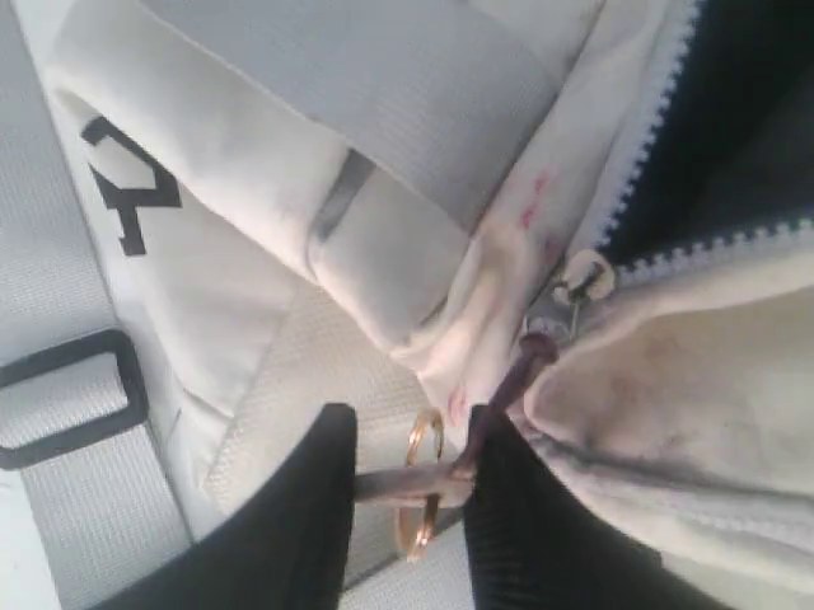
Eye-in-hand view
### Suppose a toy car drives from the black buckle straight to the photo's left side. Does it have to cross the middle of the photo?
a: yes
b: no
b

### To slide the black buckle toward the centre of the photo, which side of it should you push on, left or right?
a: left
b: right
a

